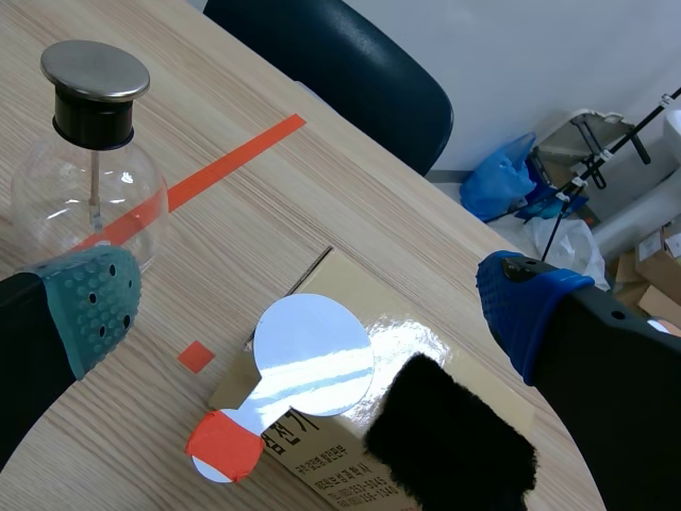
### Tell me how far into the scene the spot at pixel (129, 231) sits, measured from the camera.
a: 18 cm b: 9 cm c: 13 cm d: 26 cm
d

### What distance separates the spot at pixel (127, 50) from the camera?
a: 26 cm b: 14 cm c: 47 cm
c

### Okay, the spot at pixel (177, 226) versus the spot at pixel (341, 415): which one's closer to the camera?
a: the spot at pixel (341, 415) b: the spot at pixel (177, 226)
a

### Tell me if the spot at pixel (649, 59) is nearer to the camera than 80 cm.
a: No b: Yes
a

